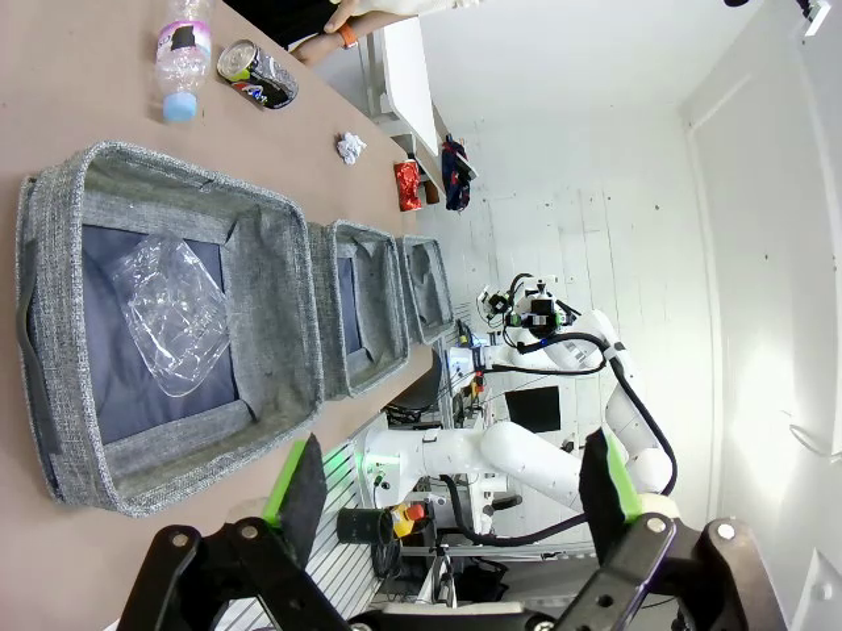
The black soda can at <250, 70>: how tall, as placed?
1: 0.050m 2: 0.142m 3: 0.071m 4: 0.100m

1

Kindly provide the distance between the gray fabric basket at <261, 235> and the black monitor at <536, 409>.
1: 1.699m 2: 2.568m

2

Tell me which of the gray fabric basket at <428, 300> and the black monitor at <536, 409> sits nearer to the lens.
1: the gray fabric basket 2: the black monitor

1

